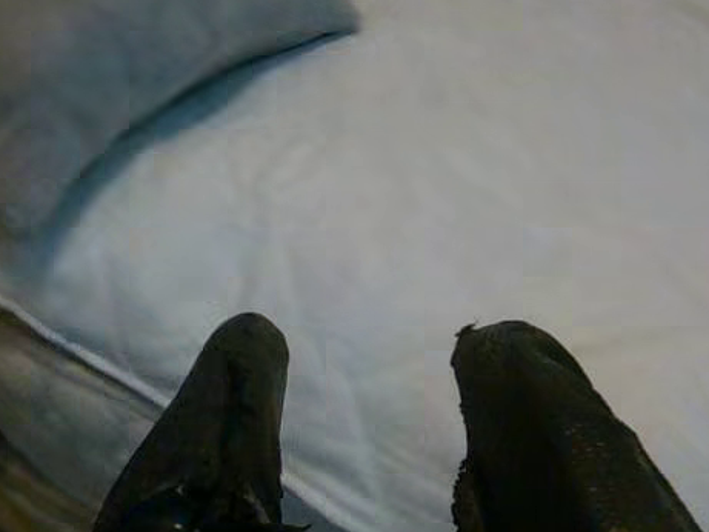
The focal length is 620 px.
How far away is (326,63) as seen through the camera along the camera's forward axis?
58.8cm

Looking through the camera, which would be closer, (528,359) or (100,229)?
(528,359)

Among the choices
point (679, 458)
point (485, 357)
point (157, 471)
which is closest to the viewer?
point (157, 471)

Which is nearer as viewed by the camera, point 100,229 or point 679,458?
point 679,458

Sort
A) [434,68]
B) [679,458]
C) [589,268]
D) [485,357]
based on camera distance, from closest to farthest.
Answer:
1. [485,357]
2. [679,458]
3. [589,268]
4. [434,68]

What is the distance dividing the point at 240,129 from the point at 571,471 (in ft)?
1.497

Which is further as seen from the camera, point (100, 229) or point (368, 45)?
point (368, 45)

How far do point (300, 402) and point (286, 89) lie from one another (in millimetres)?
297

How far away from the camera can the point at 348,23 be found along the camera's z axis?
0.621 m

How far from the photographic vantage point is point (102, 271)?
1.315 ft

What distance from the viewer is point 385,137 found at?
490 mm

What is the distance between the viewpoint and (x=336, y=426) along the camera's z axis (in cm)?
35.5

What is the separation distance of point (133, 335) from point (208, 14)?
246 millimetres

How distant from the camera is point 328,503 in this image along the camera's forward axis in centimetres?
35.1

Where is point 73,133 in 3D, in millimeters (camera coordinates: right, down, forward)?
(-178, -84, 384)

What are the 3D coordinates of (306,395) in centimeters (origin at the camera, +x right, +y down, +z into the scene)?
(-2.9, 7.6, 35.9)

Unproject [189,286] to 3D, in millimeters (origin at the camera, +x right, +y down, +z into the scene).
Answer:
(-105, 13, 388)

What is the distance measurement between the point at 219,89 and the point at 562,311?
333mm

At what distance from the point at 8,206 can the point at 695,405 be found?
417 millimetres

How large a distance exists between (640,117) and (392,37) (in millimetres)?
252

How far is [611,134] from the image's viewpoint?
509 mm

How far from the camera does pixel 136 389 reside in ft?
1.337

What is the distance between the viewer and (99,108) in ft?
1.297
